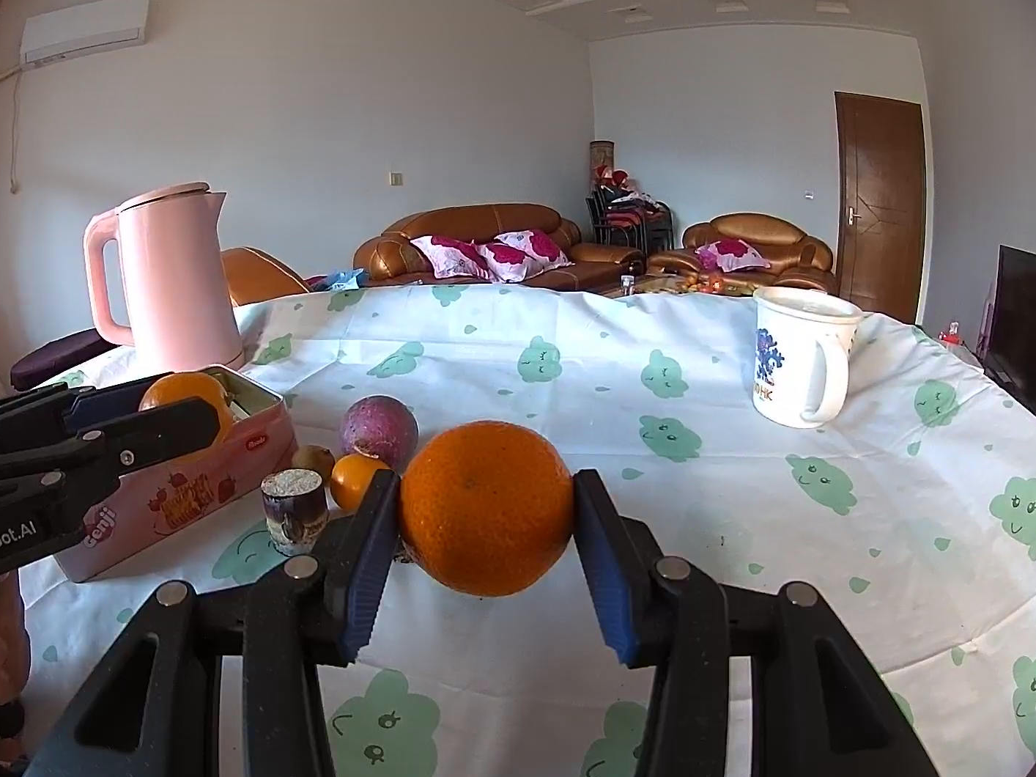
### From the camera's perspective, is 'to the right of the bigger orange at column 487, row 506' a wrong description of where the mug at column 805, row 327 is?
no

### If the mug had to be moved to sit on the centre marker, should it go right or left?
left

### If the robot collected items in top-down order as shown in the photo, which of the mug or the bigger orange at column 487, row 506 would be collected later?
the bigger orange

